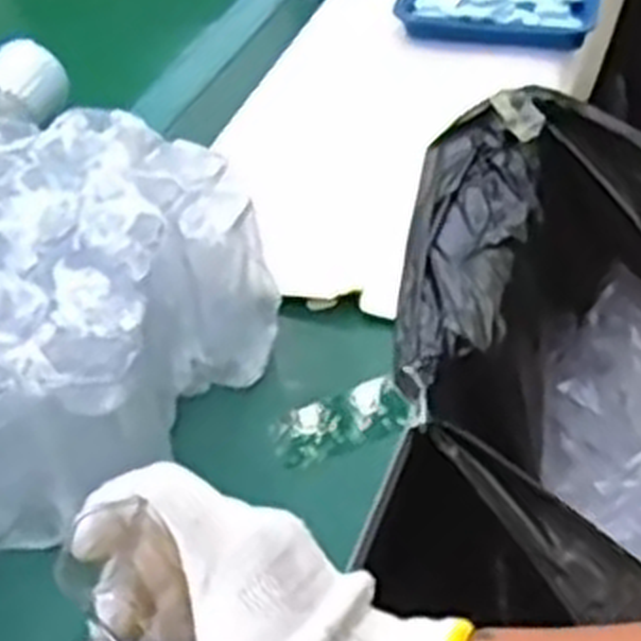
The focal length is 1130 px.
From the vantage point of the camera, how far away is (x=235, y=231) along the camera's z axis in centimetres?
57.4

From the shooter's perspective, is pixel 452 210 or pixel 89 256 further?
pixel 452 210

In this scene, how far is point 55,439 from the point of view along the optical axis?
51.5 cm

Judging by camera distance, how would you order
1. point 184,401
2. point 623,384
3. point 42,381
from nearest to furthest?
point 42,381
point 184,401
point 623,384

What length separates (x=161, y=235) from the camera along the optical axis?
0.57 m

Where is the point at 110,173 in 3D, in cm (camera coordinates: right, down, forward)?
(-10.8, -7.6, 61.2)

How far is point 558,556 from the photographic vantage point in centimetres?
60.0

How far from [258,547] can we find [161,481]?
0.04 m

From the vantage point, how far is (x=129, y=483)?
44.4cm

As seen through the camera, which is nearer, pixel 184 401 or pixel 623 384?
pixel 184 401

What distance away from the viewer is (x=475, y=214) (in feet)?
2.41

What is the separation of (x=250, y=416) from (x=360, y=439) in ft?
0.20

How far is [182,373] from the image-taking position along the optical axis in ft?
2.02

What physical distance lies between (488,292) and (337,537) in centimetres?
20.3

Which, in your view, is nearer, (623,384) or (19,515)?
(19,515)

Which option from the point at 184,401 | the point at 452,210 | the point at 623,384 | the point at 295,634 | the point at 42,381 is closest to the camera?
the point at 295,634

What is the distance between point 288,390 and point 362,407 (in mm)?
43

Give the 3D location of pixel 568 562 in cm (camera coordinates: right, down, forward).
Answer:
(13.4, 13.1, 59.9)

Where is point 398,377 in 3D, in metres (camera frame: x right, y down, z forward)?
(0.043, 0.031, 0.622)

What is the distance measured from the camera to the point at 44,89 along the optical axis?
2.753ft

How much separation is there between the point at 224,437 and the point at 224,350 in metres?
0.05

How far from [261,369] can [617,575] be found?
224mm

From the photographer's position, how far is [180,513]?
0.44 metres
